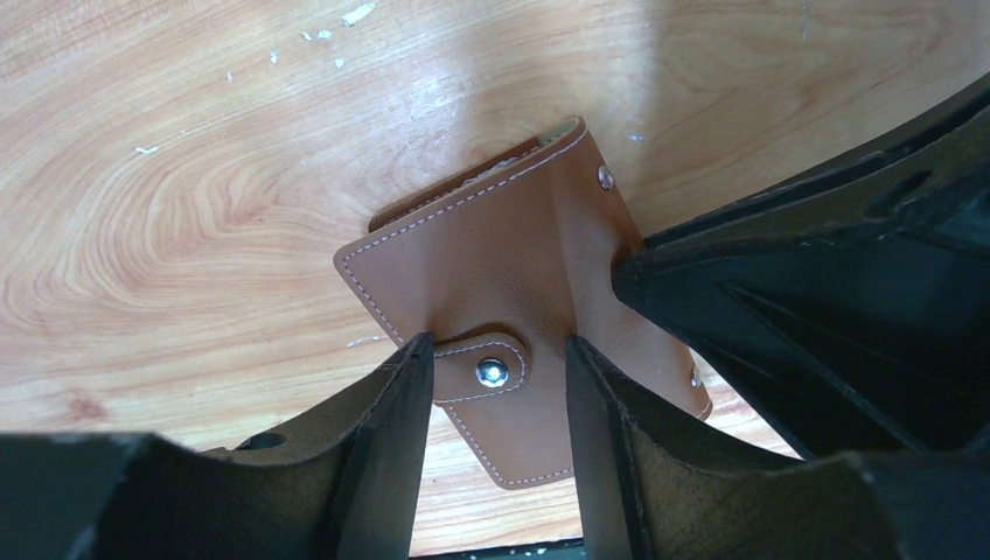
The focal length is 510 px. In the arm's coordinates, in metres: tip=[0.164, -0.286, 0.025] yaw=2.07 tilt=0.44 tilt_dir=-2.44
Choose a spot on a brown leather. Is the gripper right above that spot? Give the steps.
Brown leather: at (479, 267)
Spot straight below the gripper: (499, 344)
Gap right in the image ≈ -0.006 m
Gap up in the image ≈ 0.024 m
Image right, in the arm's axes = (cos(yaw), sin(yaw)) = (cos(2.07), sin(2.07)) = (-0.479, 0.878)
Image up, in the arm's axes = (-sin(yaw), cos(yaw)) = (-0.878, -0.479)
Move = gap right × image right + gap up × image up = -0.006 × (-0.479, 0.878) + 0.024 × (-0.878, -0.479) = (-0.018, -0.017) m
Target = tip + move = (0.164, -0.286) + (-0.018, -0.017) = (0.146, -0.303) m
Length of the move = √((-0.018)² + (-0.017)²) = 0.025 m
Lined up (within 0.02 m)? 0.025 ≥ 0.02, so no
